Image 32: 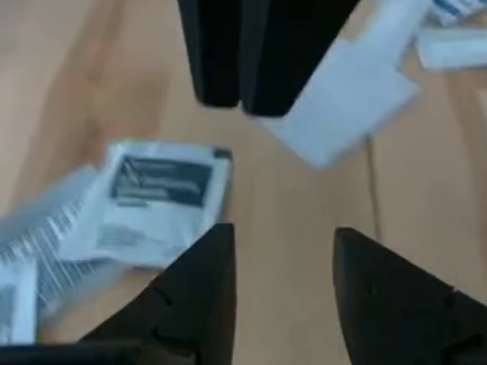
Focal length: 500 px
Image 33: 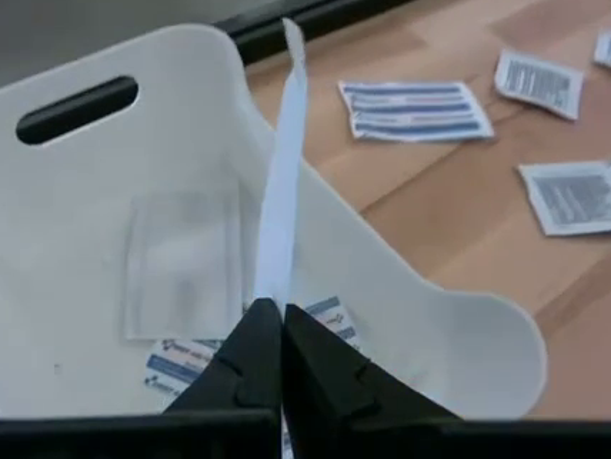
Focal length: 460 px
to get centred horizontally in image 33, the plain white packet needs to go right.
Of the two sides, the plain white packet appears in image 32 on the left.
